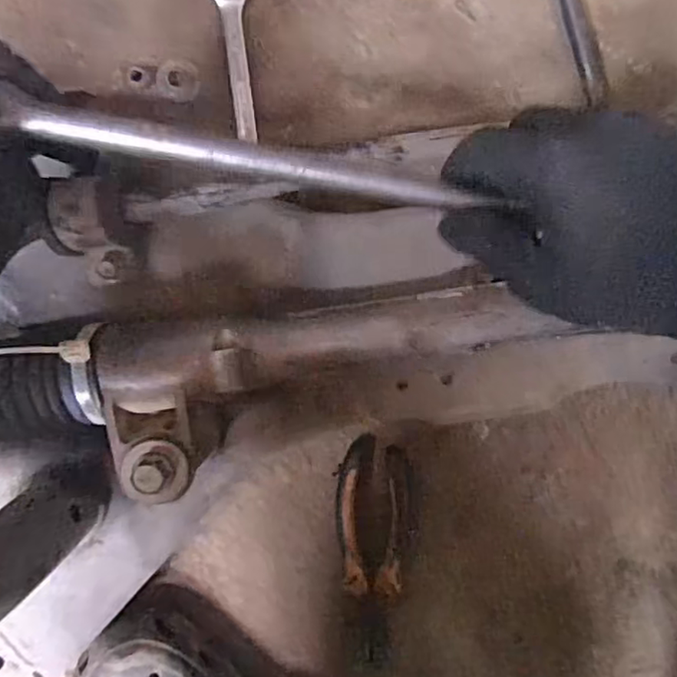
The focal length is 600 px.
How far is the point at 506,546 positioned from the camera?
48.4 cm

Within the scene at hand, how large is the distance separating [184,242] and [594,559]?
15.63 inches

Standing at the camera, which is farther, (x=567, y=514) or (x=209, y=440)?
(x=567, y=514)

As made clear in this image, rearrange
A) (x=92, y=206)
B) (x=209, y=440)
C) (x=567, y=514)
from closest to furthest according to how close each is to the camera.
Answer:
(x=92, y=206), (x=209, y=440), (x=567, y=514)

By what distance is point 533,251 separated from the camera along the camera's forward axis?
9.44 inches

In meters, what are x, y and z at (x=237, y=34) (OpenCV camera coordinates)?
(-0.071, -0.225, 0.441)

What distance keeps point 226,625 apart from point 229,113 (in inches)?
15.10

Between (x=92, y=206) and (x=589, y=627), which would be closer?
(x=92, y=206)

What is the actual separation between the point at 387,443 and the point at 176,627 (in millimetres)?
201

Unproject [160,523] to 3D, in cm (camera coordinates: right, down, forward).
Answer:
(-11.0, 11.7, 42.4)

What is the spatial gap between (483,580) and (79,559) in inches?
11.45

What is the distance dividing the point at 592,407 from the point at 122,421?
336 millimetres

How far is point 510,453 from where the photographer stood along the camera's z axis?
473 millimetres

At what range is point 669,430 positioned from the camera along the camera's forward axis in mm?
458

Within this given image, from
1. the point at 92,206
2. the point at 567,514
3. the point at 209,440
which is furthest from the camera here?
the point at 567,514

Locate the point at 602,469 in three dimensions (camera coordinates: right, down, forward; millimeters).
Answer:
(218, 106, 471)

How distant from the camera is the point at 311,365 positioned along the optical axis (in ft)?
1.17

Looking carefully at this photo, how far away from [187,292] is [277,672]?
0.982 ft

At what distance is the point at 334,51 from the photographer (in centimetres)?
44.1

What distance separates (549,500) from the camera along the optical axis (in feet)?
1.56

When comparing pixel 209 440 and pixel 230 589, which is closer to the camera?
pixel 209 440

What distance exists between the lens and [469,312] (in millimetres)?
347

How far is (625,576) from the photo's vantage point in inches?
18.67
